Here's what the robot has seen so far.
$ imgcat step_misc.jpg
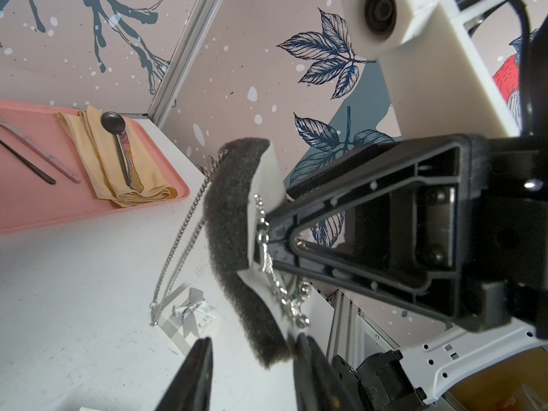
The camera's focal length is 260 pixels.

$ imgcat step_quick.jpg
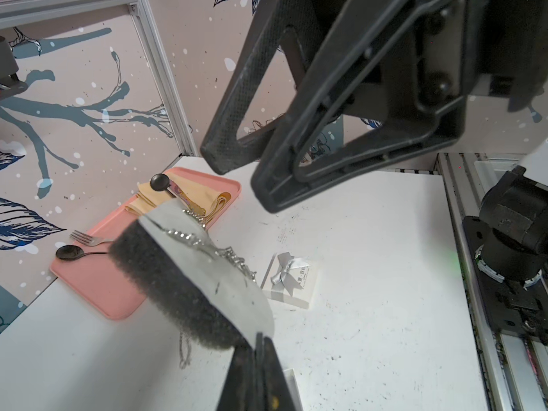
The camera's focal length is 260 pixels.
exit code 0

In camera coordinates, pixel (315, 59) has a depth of 7.5 centimeters.
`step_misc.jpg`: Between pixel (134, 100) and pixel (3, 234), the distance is 49.7 centimeters.
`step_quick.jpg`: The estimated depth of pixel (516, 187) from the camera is 33.7 centimeters.
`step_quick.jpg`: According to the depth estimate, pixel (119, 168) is 66.6 centimeters from the camera.
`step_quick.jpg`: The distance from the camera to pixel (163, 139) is 79.8 centimeters.
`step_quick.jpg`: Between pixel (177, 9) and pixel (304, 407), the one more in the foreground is pixel (304, 407).
